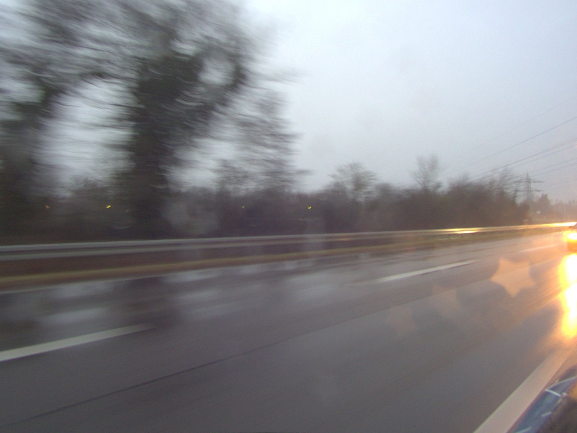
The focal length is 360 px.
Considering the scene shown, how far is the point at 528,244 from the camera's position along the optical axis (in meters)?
19.4

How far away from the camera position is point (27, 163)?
1719 centimetres

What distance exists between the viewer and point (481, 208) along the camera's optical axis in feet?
158

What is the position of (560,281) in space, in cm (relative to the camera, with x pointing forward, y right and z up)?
(833, 604, -140)

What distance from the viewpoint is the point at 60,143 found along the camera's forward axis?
20306mm

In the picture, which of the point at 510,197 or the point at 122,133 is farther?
the point at 510,197

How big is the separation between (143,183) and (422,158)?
33445 mm

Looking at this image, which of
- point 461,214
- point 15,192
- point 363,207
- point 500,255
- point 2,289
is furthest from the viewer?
point 461,214

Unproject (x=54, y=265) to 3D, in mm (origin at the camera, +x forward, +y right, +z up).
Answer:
(12220, -8235, -1649)

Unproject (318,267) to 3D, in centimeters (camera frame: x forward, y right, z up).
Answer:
(1050, 85, -143)

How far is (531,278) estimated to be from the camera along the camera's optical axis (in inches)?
346

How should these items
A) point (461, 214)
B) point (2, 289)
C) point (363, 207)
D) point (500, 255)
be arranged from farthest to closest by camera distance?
1. point (461, 214)
2. point (363, 207)
3. point (500, 255)
4. point (2, 289)

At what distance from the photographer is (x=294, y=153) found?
22.5 meters

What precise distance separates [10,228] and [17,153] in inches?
144

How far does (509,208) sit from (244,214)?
43042mm

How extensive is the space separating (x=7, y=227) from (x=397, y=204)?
115 feet

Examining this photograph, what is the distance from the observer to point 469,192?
44.0 metres

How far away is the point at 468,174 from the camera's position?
43178mm

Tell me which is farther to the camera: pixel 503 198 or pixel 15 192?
pixel 503 198

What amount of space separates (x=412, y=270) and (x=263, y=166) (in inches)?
667

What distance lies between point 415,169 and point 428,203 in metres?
4.02

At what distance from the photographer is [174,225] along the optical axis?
35181 millimetres

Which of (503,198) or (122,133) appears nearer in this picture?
(122,133)
